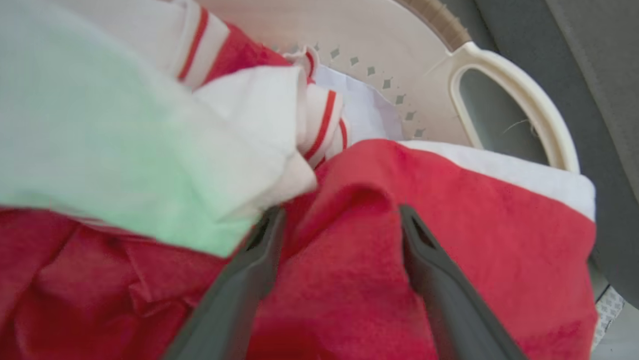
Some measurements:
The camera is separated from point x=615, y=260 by 27 centimeters.
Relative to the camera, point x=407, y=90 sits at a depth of 16 centimeters.
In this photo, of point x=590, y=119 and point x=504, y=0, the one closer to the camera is point x=590, y=119.
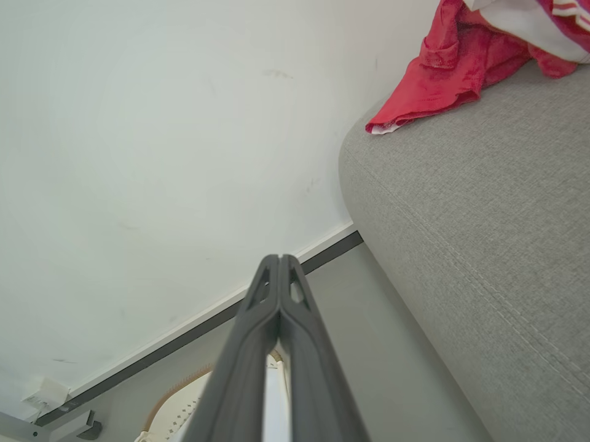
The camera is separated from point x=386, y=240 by 33 centimeters.
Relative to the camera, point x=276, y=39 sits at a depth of 52 centimeters.
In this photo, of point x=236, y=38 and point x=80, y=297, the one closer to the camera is point x=236, y=38.
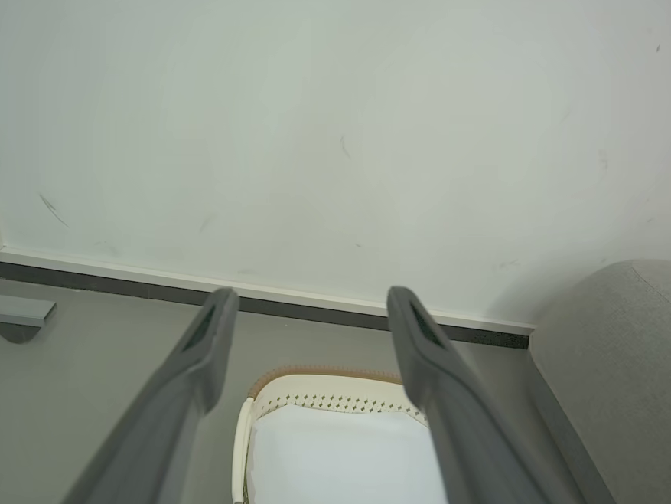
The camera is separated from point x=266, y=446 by 46 centimeters.
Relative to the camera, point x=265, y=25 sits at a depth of 51 centimeters.
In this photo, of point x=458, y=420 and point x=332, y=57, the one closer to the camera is point x=458, y=420.
